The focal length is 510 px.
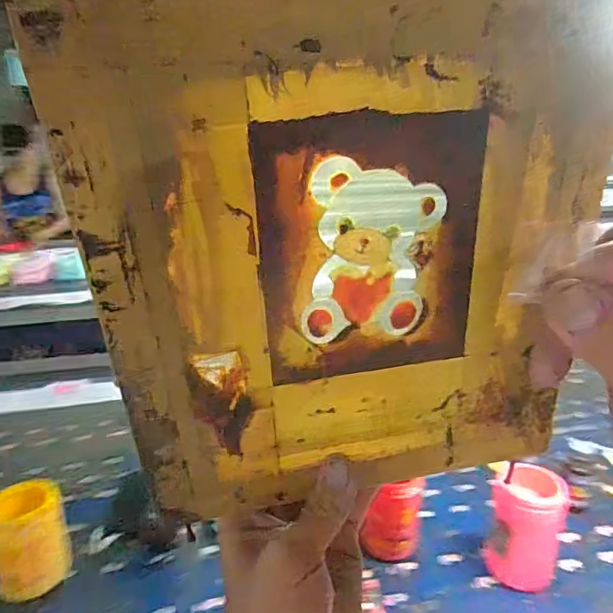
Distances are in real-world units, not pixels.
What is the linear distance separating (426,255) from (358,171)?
0.177 ft

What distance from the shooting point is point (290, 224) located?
21.3cm

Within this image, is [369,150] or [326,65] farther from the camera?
[369,150]

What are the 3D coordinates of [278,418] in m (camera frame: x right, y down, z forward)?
(-0.015, 0.058, 0.264)

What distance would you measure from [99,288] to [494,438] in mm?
237

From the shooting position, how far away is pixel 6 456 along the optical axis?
3.792 feet

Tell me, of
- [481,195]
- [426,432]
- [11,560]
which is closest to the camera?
[481,195]

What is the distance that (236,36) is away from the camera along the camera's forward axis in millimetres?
173

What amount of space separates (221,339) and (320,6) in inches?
5.54

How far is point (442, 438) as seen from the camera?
0.30 metres

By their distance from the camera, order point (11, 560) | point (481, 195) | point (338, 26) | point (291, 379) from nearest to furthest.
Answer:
point (338, 26) → point (481, 195) → point (291, 379) → point (11, 560)

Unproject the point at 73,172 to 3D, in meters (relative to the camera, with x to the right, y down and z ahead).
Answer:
(-0.085, -0.049, 0.183)

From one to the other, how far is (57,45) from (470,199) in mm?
171

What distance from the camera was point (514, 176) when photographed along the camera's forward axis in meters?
0.23

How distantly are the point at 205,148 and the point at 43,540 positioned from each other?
0.84 meters

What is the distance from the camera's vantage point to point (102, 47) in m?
0.17

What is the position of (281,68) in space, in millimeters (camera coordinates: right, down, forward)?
(-9, -87, 182)

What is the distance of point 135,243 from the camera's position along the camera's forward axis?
0.661ft

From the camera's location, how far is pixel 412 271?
0.24m

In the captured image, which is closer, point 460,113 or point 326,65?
point 326,65

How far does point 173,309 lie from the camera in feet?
0.72

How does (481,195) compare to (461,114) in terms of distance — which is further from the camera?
(481,195)

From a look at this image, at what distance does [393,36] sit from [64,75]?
11.7 cm
